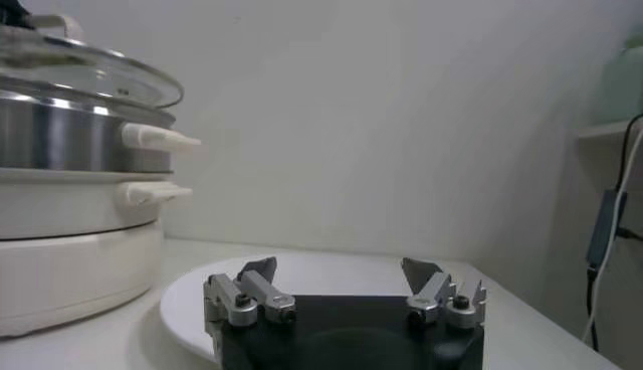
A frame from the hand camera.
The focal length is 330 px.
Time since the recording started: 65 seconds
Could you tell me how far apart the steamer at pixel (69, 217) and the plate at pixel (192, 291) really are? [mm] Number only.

135

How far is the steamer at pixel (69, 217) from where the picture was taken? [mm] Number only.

298

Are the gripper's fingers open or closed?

The gripper's fingers are open.

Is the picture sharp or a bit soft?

The picture is a bit soft and slightly blurry.

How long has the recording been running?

65 seconds

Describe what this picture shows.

A black and silver gripper is in front of a round white plate on a white surface, with a stacked pot or steamer on the left and cables on the right.

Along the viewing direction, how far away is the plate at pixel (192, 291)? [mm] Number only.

358

